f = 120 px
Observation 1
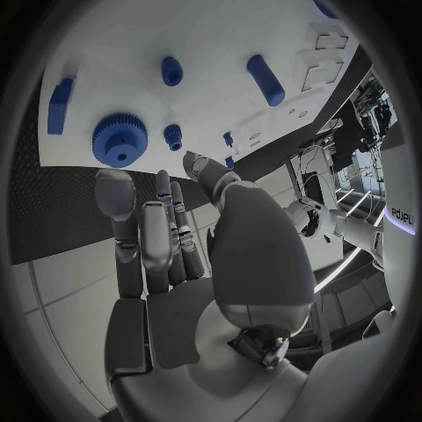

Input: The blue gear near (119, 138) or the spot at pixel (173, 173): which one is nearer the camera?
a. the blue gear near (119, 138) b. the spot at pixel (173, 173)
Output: a. the blue gear near (119, 138)
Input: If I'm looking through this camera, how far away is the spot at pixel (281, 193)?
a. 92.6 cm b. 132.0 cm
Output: b. 132.0 cm
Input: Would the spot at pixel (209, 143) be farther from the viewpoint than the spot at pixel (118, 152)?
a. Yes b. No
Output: a. Yes
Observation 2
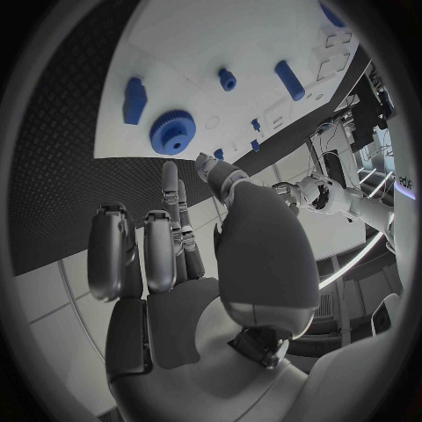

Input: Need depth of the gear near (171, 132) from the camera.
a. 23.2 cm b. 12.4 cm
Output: b. 12.4 cm
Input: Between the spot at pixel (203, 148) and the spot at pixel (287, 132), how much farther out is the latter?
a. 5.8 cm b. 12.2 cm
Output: b. 12.2 cm
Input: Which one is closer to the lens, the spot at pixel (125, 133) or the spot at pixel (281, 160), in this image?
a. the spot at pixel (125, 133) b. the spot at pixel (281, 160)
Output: a. the spot at pixel (125, 133)
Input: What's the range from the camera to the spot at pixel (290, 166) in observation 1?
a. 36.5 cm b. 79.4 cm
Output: b. 79.4 cm
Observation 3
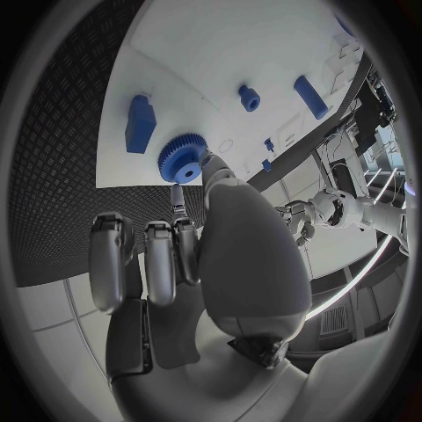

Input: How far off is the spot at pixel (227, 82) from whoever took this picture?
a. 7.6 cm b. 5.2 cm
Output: a. 7.6 cm
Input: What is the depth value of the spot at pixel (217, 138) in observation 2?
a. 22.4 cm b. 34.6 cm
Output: a. 22.4 cm
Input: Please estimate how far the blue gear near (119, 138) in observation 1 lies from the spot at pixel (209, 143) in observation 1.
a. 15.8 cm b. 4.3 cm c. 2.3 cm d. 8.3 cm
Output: a. 15.8 cm
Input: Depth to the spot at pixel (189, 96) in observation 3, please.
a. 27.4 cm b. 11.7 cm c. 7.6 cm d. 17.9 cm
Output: c. 7.6 cm
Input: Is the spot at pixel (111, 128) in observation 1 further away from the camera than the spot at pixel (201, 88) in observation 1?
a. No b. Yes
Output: a. No
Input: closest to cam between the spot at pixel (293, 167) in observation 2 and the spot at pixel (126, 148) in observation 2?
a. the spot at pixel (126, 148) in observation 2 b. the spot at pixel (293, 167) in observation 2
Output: a. the spot at pixel (126, 148) in observation 2
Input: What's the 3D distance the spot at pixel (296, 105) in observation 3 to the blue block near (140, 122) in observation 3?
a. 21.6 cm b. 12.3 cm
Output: a. 21.6 cm
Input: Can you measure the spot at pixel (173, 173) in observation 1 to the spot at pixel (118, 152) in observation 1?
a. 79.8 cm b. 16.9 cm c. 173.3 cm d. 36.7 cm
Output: b. 16.9 cm
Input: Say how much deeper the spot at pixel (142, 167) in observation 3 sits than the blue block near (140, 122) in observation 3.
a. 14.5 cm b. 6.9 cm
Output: b. 6.9 cm
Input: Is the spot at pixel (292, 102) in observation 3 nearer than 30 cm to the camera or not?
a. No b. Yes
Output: b. Yes
